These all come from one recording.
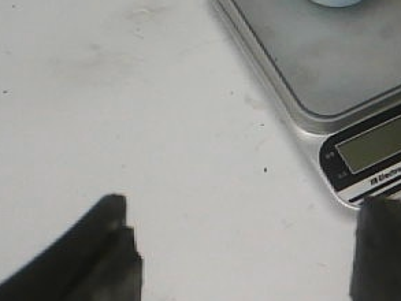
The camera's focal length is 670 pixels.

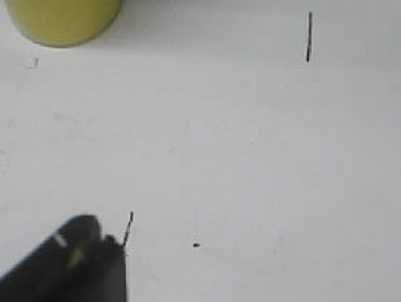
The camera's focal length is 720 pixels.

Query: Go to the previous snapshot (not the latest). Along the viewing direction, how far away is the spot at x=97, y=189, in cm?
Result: 41.4
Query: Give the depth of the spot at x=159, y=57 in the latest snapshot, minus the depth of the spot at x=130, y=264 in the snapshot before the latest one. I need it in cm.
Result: 30.2
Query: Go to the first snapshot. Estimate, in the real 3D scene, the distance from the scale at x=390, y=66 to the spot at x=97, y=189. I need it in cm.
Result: 19.3
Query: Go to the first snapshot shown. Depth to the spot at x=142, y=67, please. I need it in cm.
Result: 45.1
